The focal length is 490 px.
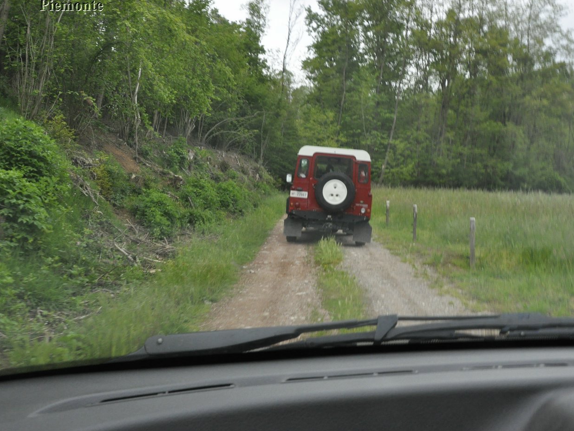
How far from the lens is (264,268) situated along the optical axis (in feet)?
21.8

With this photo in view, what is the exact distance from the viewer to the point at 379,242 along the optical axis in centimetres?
895

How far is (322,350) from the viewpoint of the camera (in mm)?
2151

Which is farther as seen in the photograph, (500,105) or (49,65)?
(49,65)

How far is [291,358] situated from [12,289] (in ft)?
11.1

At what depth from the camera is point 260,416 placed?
1.79 m

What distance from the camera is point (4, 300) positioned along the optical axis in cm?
426

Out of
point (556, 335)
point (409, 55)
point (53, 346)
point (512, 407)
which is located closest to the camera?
point (512, 407)

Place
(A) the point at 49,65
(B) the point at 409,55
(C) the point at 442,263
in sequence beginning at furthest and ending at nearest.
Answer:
(A) the point at 49,65 → (C) the point at 442,263 → (B) the point at 409,55

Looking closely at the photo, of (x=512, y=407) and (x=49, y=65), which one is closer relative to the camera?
(x=512, y=407)

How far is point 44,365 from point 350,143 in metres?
5.82

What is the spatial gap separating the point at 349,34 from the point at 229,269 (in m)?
3.05

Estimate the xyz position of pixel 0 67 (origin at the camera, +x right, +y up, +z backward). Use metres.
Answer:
(-5.18, 2.69, -9.16)

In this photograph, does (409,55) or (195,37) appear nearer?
(409,55)

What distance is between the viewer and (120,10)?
337 inches

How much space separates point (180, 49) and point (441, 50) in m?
6.34

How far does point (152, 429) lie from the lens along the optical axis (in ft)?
5.67

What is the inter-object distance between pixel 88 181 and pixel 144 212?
109 cm

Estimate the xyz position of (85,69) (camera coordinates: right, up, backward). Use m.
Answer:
(-3.78, 2.75, -9.43)

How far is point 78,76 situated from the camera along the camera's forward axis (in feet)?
31.1

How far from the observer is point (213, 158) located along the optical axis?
11421 mm

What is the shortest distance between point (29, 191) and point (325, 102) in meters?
3.80

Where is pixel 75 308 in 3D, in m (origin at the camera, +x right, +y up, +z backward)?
(-1.86, -0.82, -4.43)
